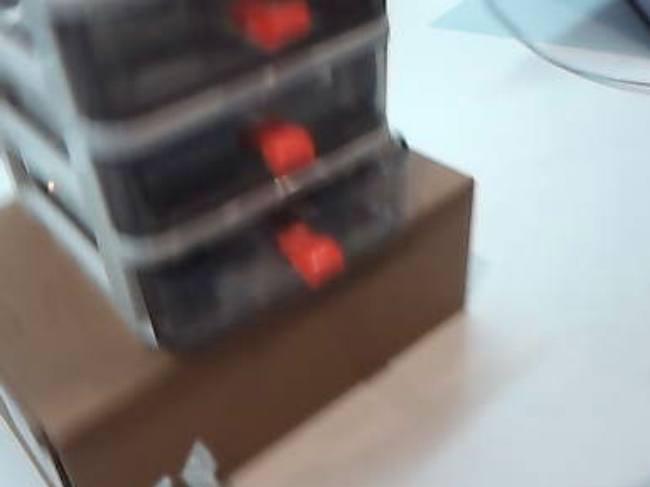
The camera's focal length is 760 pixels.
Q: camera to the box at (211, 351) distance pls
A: 31.9 centimeters
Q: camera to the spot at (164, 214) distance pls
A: 26.8 centimeters
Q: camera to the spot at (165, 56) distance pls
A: 23.7 centimeters
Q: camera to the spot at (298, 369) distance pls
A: 36.6 centimeters
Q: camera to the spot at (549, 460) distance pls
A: 36.4 centimeters
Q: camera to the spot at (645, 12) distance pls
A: 63.9 centimeters
